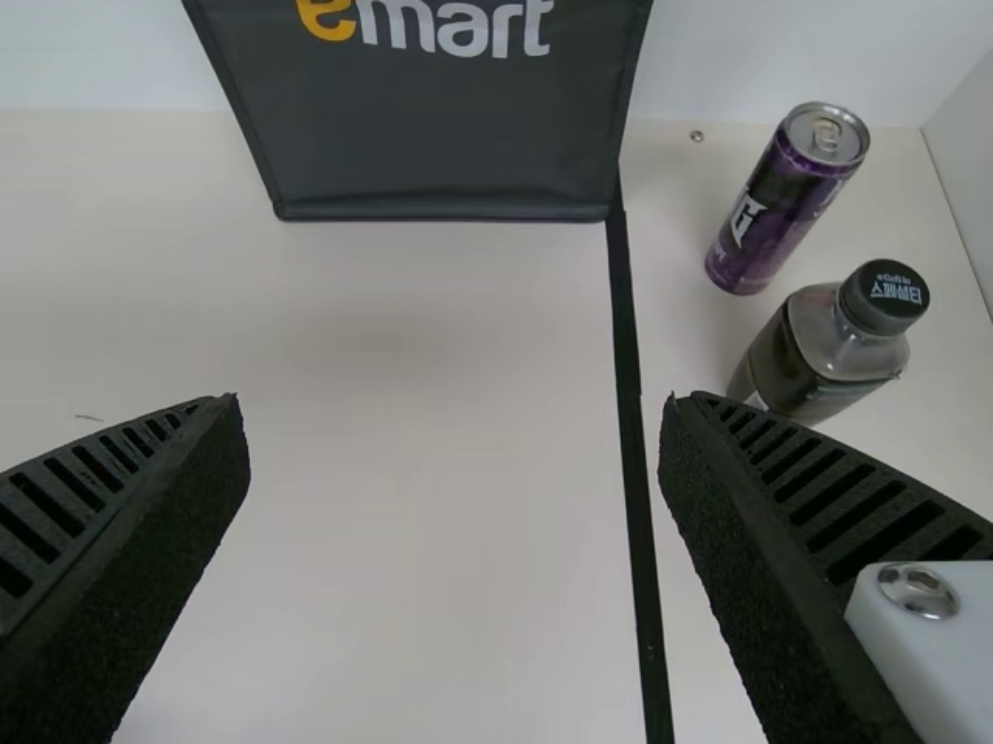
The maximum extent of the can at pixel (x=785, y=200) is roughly 15.6 cm.
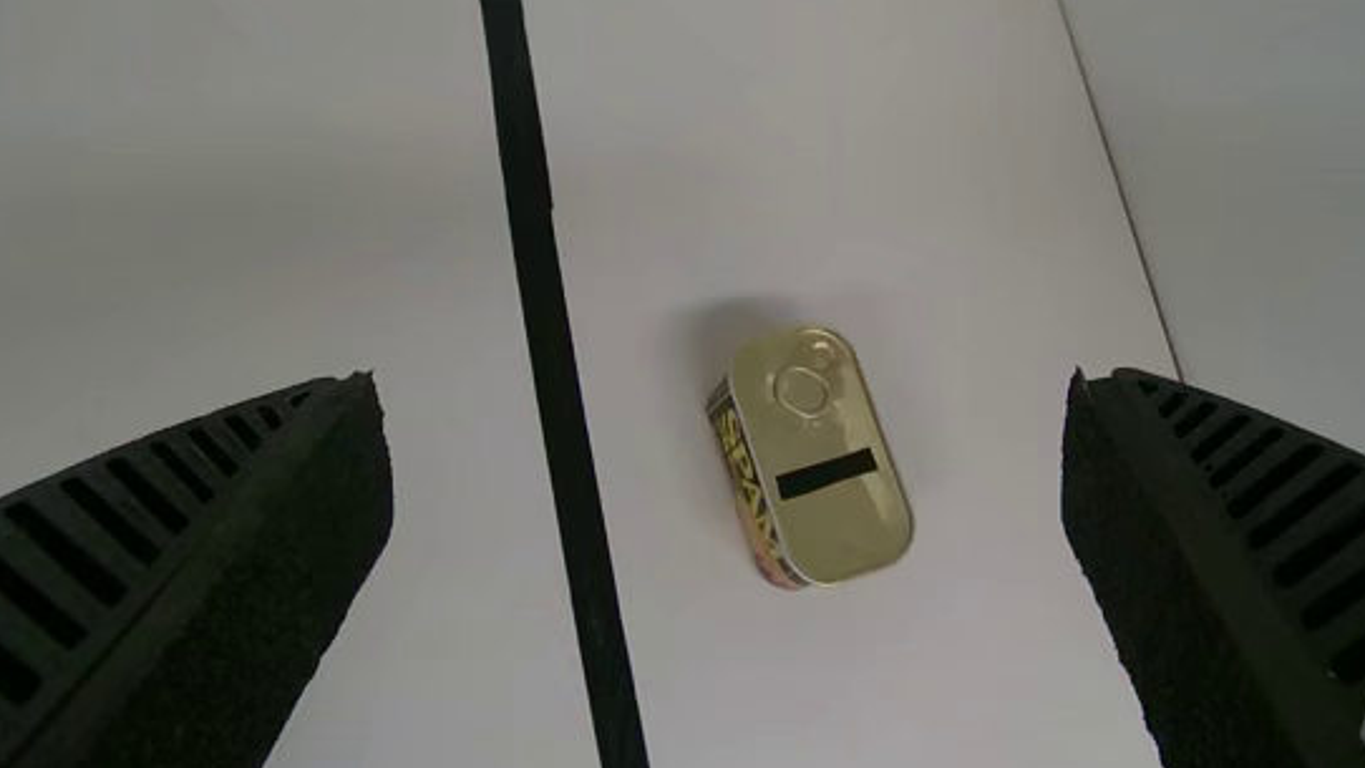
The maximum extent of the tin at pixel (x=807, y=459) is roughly 10.1 cm.
